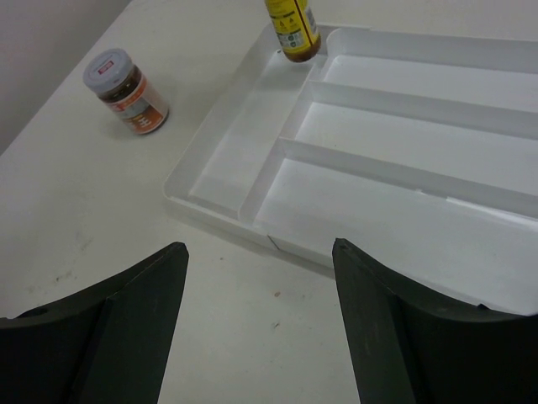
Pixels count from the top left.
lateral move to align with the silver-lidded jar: 0.165 m to the left
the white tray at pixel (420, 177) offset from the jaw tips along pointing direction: 0.130 m
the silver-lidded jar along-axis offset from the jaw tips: 0.278 m
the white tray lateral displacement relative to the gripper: 0.143 m to the right
